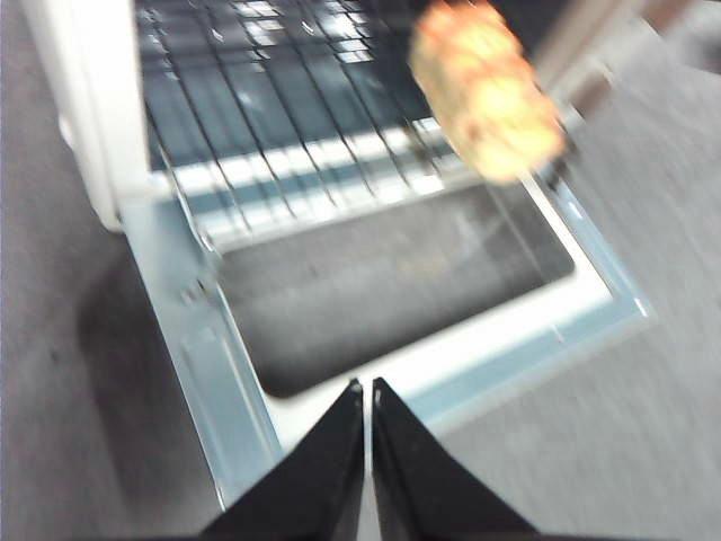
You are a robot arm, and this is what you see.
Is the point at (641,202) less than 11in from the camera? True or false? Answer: false
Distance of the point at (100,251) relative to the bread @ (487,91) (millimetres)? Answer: 232mm
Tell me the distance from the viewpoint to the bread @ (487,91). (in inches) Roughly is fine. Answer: 11in
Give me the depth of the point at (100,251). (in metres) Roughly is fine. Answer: 0.29m
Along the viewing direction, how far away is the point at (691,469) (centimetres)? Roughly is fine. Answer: 34cm
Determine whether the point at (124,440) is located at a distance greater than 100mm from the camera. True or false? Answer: true
